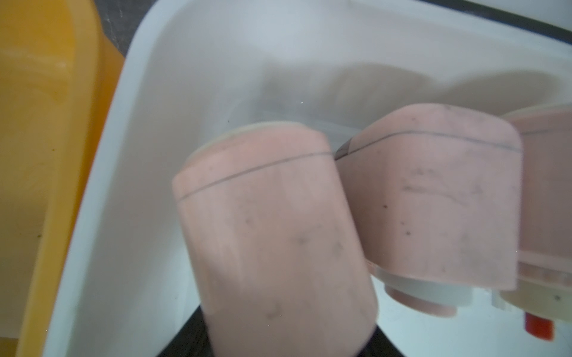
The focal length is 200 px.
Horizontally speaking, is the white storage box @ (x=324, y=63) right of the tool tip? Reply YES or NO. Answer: YES
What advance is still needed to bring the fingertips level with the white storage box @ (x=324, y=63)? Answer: Roughly 0.063 m ahead of the tips.
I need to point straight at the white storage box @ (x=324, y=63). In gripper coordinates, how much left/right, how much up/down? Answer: Move the gripper 0.024 m to the right and 0.091 m up.
